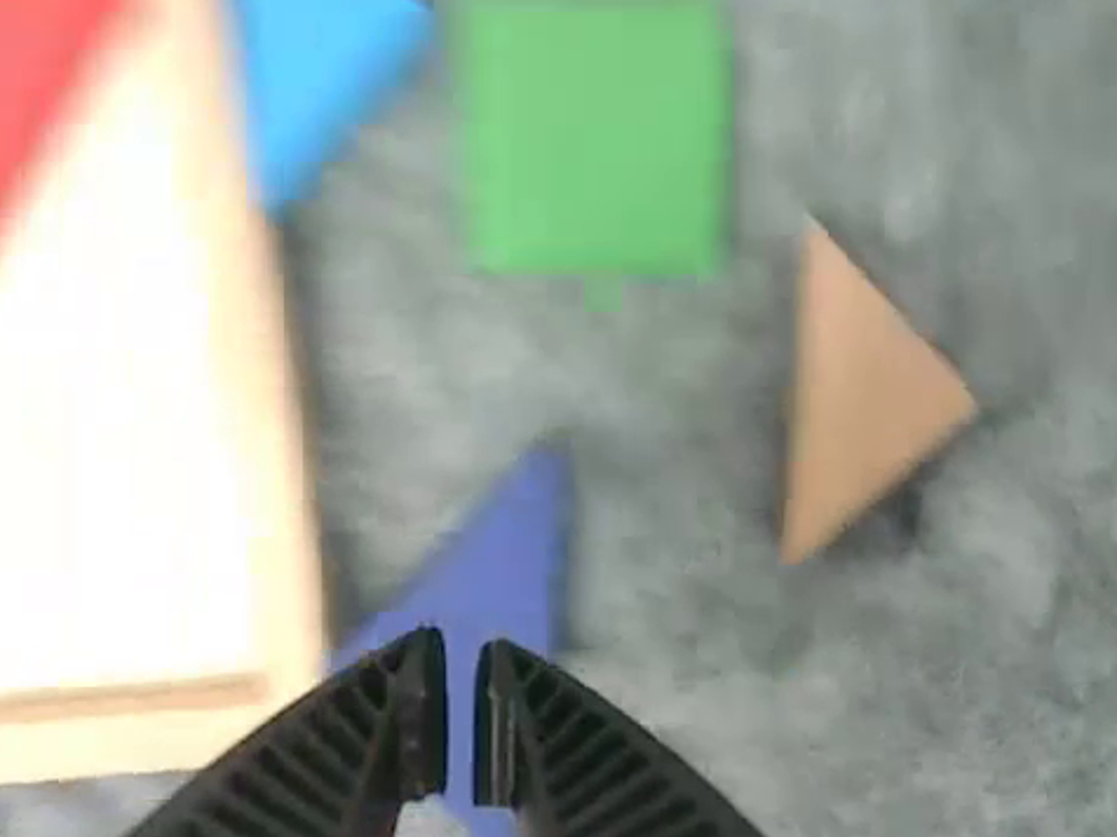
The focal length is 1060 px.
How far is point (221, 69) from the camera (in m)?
0.143
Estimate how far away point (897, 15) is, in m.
0.149
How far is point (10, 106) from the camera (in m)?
0.144
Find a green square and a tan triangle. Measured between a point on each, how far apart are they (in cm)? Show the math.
Green square: pixel (597, 130), depth ≈ 14.5 cm
Tan triangle: pixel (857, 395), depth ≈ 15.1 cm
Difference across the image ≈ 5.2 cm
Depth difference = 15.1 - 14.5 = 0.6 cm
Total distance = √(difference across the image² + depth difference²) = √(5.2² + 0.6²) = 5.2 cm
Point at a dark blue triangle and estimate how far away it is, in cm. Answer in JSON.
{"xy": [486, 566], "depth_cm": 15.4}
